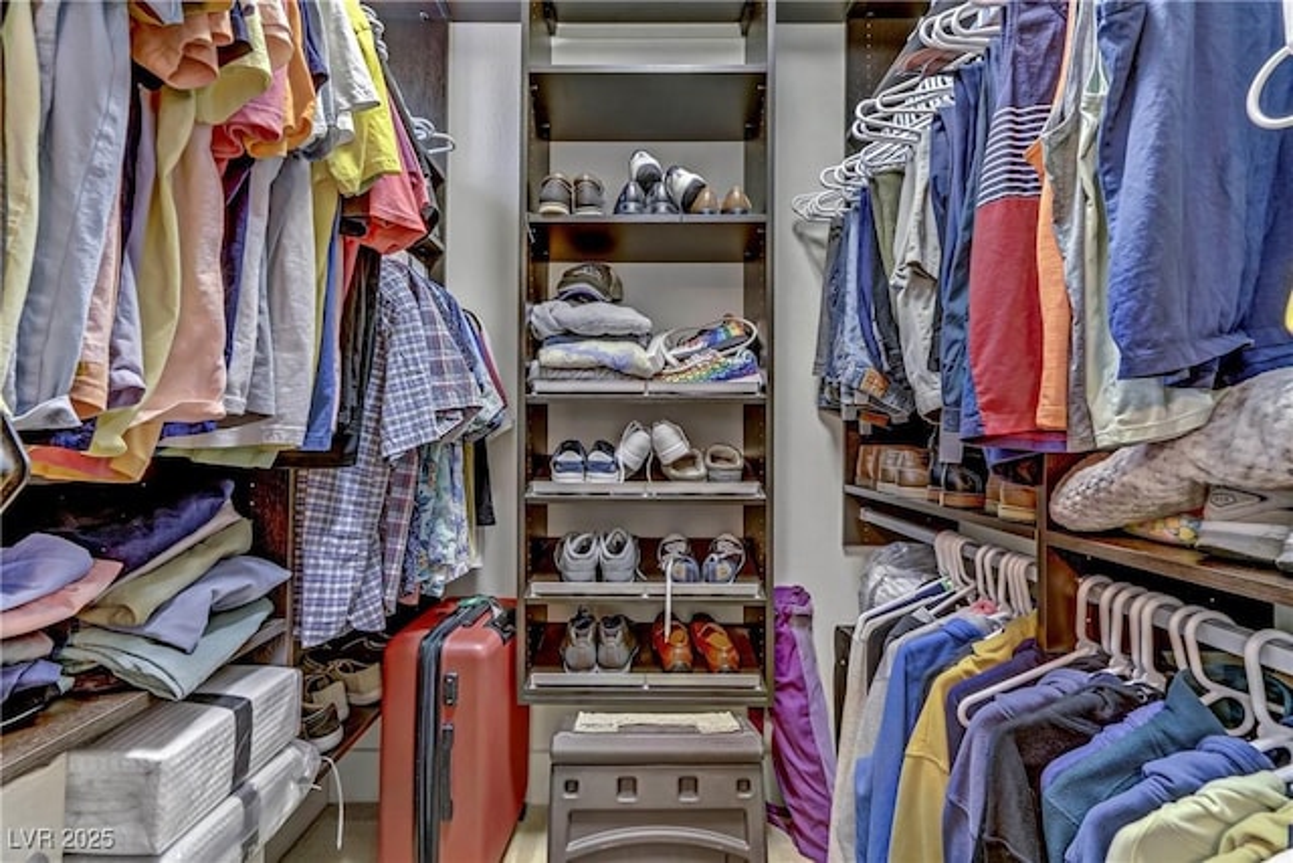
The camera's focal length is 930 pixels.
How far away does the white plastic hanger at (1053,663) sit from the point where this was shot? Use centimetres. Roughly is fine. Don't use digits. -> One hundred thirty-five centimetres
